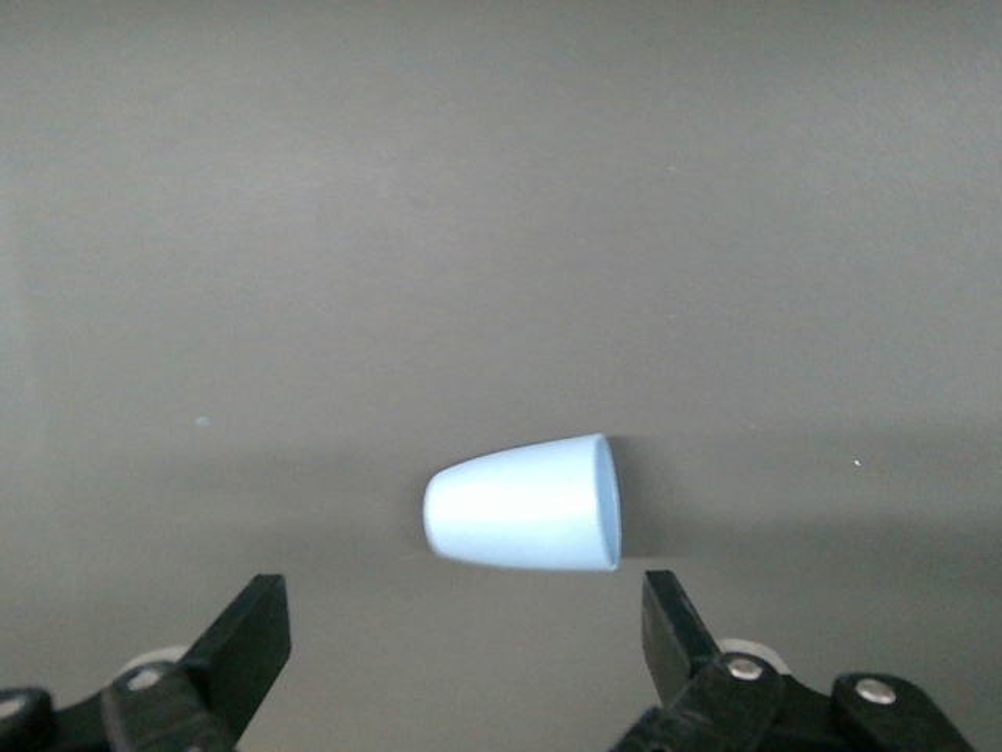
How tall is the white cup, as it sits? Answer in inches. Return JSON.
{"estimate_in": 3.0}
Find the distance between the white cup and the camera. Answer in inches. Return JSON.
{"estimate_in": 12.8}
